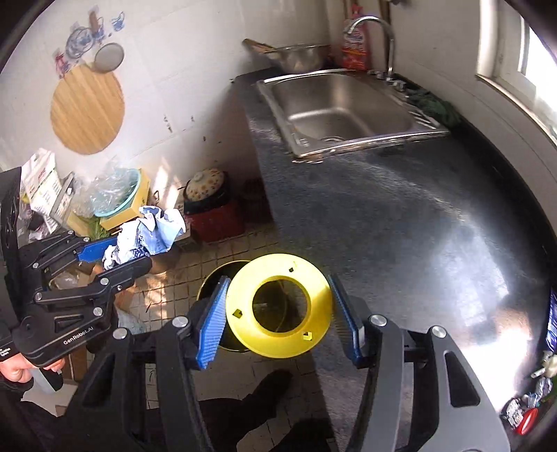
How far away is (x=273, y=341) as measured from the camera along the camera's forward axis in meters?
0.099

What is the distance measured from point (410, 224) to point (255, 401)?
30.49 inches

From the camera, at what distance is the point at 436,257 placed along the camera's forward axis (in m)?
0.222

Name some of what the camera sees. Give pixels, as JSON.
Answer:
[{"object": "yellow plastic spool", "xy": [279, 304]}, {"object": "bin", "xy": [212, 282]}]

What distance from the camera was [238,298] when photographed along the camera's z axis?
10.6cm

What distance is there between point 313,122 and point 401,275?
638 mm

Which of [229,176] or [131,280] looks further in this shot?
[229,176]

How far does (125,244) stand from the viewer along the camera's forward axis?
13.8 cm

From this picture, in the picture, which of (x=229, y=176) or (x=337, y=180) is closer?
(x=337, y=180)

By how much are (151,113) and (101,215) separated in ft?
1.723

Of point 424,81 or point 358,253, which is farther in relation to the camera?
point 424,81

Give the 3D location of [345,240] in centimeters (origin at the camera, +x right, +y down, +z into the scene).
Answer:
(8.2, 1.5, 25.9)

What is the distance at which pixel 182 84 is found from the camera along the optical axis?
69.1 cm

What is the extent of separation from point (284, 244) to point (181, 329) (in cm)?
20.7

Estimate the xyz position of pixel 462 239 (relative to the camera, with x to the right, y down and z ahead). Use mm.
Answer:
(264, 16, 225)

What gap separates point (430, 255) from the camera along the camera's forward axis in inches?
8.88

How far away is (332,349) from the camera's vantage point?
0.194 meters

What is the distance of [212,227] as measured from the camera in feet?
3.596
